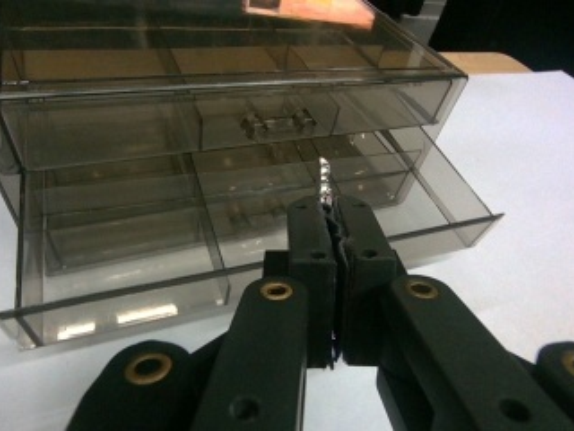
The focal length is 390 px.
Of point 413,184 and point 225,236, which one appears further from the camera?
point 413,184

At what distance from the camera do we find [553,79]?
0.519m

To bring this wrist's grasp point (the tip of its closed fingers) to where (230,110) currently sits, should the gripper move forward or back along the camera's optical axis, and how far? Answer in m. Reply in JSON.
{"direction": "forward", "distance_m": 0.060}

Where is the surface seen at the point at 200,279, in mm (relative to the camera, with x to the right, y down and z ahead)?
(-33, 24, 148)

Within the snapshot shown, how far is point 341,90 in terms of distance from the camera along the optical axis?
19.0cm

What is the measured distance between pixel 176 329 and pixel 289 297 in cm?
14.4

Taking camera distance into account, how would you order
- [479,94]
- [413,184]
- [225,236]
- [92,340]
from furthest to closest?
[479,94]
[413,184]
[225,236]
[92,340]

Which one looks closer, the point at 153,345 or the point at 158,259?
the point at 153,345

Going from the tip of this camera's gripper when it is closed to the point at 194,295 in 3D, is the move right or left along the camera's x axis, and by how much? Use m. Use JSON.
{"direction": "left", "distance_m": 0.047}

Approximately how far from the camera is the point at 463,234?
0.204 m

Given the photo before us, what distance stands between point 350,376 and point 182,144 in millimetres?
140

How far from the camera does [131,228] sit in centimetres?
22.1

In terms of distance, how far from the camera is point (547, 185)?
0.345 meters

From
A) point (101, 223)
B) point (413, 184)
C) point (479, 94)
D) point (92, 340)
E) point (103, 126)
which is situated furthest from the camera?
point (479, 94)

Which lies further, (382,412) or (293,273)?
(382,412)

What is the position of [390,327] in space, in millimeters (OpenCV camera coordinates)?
(20, 22, 76)

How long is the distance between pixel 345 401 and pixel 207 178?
5.15 inches

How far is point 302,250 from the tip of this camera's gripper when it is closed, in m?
0.031

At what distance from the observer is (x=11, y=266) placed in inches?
7.95

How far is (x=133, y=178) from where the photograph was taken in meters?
0.191

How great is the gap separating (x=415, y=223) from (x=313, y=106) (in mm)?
133

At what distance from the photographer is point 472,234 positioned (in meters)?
0.208

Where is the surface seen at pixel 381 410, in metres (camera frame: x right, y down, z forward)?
(0.045, 0.094, 0.187)

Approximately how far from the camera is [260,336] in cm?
6.1

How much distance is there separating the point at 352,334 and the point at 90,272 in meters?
0.174

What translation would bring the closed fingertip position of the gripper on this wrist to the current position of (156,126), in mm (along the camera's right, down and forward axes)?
(-66, -44, 52)

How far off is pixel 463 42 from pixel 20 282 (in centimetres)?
130.0
